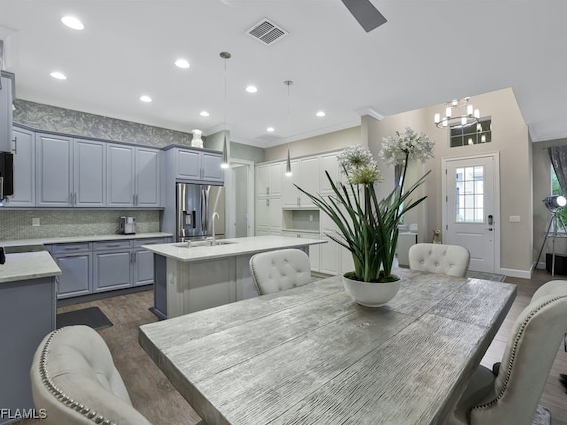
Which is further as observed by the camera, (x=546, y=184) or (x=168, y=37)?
(x=546, y=184)

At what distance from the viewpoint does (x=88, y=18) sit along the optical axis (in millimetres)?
2427

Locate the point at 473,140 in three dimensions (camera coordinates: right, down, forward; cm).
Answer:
(392, -148, 561)

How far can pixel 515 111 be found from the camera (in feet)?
16.4

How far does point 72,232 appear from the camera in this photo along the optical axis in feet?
14.4

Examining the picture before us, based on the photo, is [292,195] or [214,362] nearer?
[214,362]

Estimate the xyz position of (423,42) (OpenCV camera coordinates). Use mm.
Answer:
(1287, -1557, 2522)

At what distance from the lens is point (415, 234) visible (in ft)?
19.8

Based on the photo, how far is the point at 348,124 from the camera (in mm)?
5107

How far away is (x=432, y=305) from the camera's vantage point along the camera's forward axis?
1.38 meters

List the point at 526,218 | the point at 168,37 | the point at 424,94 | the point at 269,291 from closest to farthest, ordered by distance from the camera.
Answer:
the point at 269,291 < the point at 168,37 < the point at 424,94 < the point at 526,218

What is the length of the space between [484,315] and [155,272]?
3.19m

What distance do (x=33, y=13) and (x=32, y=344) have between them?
8.32 feet

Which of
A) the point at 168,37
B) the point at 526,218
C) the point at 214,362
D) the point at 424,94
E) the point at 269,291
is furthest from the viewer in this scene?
the point at 526,218

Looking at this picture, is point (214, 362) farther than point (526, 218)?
No

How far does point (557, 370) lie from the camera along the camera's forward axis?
210 cm

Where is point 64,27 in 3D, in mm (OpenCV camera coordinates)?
(-1899, -1613, 2568)

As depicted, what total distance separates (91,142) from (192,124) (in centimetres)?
162

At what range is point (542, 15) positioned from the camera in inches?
82.1

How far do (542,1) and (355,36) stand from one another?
135 centimetres

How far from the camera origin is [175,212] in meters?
4.78

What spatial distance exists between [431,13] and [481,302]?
85.3 inches

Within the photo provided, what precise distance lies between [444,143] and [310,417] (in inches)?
259
